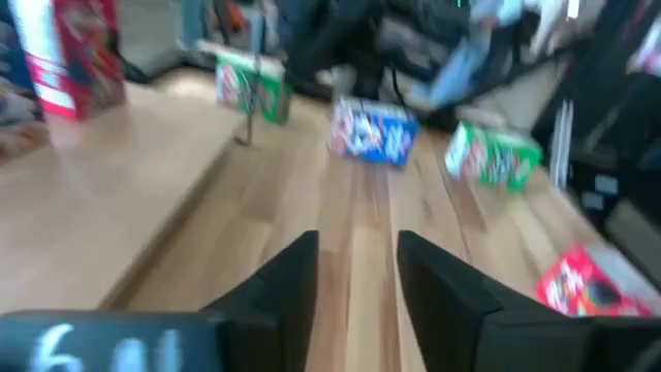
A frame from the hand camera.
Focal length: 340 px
> With the blue cereal box at x=375, y=127 as the goal, is the required motion of the red box at x=593, y=284 to the left or to the right in the image?
[A] left
[B] right
A
> Which vertical direction in the frame gets the blue cereal box at x=375, y=127 over to the red box at x=593, y=284?
[A] up
[B] down
B
> Hey, can you tell me whether the red box at x=593, y=284 is closer to the camera or farther from it than the blue cereal box at x=375, y=127?
[A] closer
[B] farther
A
